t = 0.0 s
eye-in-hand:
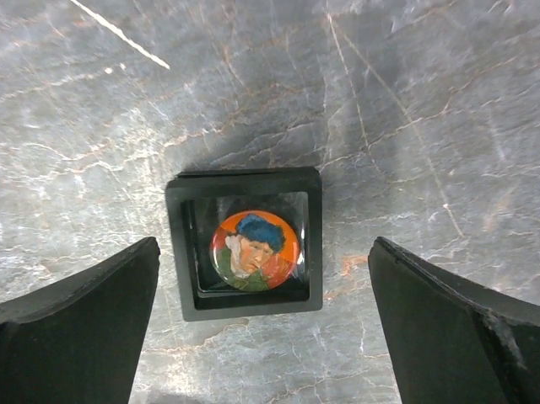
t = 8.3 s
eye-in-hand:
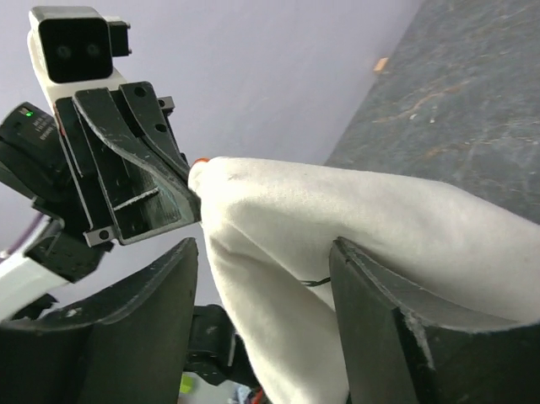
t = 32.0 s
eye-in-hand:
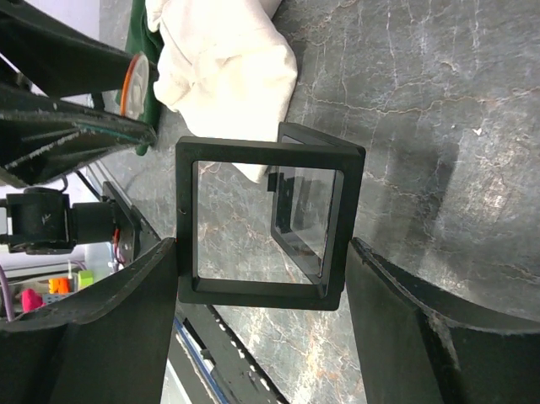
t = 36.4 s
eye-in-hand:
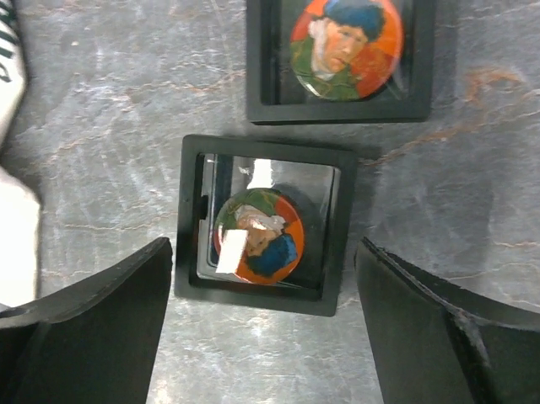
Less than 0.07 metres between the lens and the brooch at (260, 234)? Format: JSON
{"estimate": false}
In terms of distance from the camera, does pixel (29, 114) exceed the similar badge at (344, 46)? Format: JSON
{"estimate": true}
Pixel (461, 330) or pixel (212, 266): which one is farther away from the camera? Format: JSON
{"estimate": "pixel (212, 266)"}
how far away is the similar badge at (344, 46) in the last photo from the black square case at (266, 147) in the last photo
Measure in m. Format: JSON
{"estimate_m": 0.049}
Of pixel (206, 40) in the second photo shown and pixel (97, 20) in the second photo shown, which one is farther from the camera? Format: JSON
{"estimate": "pixel (206, 40) in the second photo shown"}
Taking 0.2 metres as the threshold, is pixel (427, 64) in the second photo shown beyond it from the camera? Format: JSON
{"estimate": true}
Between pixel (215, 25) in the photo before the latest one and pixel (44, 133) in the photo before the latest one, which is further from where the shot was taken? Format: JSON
{"estimate": "pixel (215, 25) in the photo before the latest one"}
